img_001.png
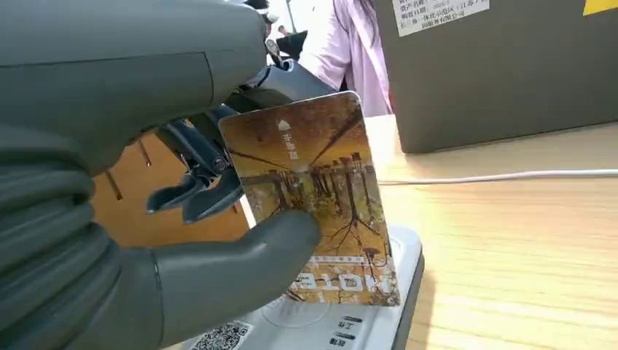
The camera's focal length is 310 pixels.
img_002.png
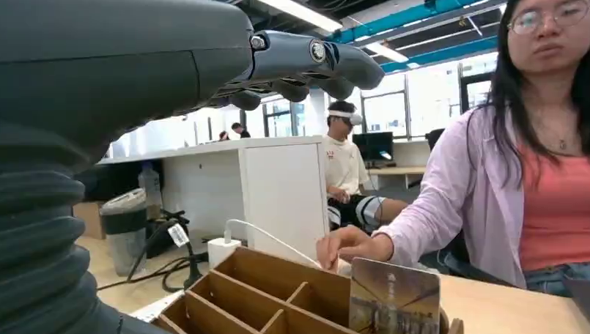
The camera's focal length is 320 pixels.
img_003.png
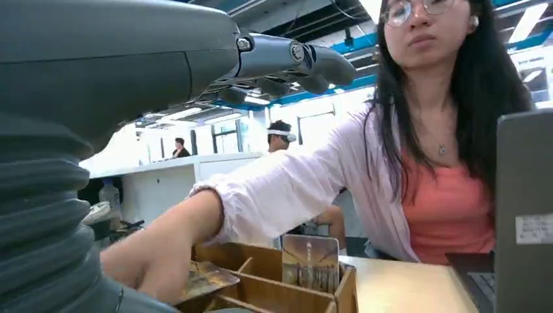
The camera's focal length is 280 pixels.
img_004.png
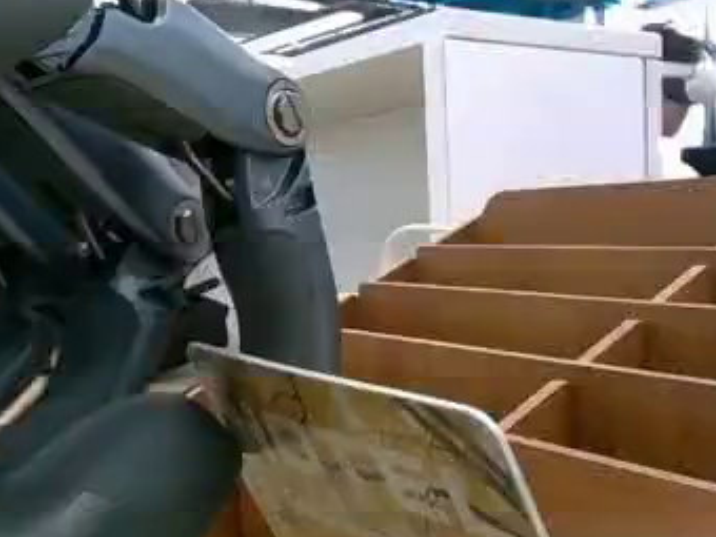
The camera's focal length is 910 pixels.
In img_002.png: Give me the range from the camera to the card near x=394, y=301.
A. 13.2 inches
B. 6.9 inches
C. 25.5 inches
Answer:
B. 6.9 inches
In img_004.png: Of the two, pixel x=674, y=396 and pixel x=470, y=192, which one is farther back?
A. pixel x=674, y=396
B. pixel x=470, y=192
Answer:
B. pixel x=470, y=192
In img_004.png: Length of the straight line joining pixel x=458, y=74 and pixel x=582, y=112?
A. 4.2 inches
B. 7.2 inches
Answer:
A. 4.2 inches
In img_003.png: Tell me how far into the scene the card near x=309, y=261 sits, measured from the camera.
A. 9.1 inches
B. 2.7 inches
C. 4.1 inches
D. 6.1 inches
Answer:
A. 9.1 inches
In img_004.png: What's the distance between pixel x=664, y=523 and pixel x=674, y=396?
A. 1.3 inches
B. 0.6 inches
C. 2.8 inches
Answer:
A. 1.3 inches
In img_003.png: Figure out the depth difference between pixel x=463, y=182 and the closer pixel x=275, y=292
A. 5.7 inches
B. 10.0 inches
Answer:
B. 10.0 inches
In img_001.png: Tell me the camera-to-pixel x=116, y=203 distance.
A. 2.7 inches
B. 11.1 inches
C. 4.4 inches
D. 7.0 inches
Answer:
D. 7.0 inches
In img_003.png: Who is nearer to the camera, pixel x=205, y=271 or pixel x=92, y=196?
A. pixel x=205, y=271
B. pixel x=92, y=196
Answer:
A. pixel x=205, y=271
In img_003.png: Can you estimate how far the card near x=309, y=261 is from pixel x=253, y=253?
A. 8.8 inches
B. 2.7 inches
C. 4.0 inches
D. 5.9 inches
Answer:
B. 2.7 inches
